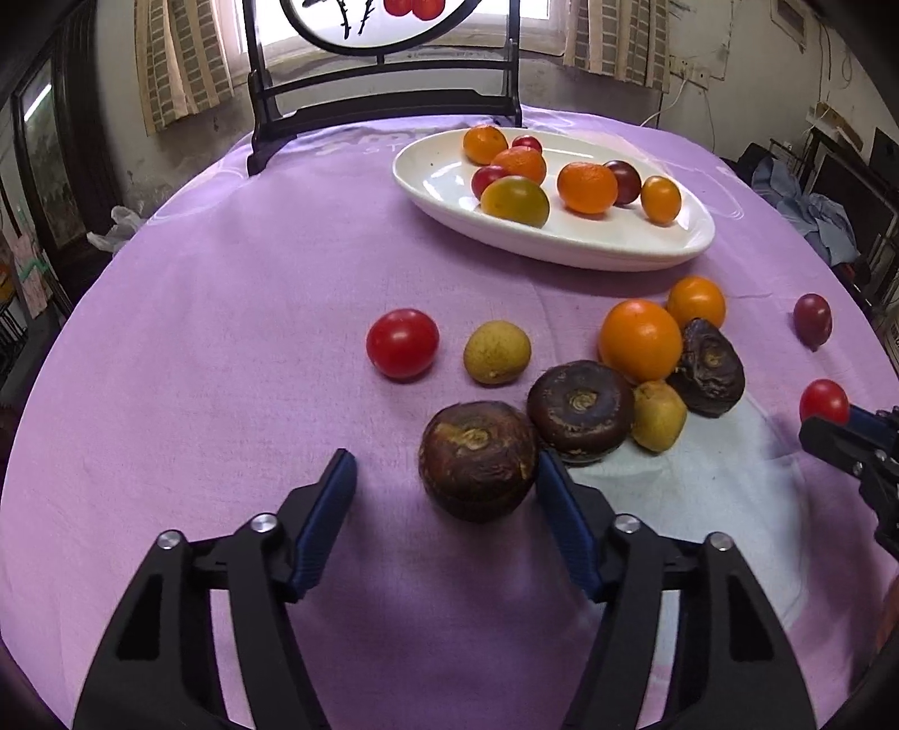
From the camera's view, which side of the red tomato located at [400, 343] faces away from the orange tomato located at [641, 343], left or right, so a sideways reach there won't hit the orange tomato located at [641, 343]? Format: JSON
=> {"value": "left"}
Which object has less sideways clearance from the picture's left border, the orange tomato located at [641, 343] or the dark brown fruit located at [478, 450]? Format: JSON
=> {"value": "the dark brown fruit"}
